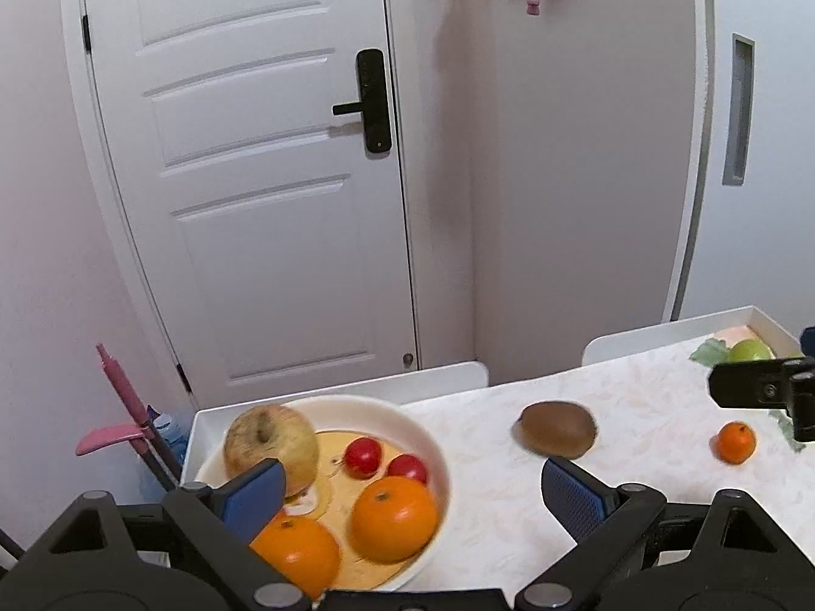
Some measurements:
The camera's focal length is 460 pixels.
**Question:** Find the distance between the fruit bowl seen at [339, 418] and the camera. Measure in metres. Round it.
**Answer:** Somewhere near 0.39 metres.

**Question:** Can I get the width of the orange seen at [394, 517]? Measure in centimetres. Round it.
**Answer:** Approximately 6 centimetres.

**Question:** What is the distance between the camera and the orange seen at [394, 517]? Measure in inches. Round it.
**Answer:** I'd say 11 inches.

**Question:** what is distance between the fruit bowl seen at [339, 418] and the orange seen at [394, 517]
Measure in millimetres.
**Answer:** Somewhere around 140 millimetres.

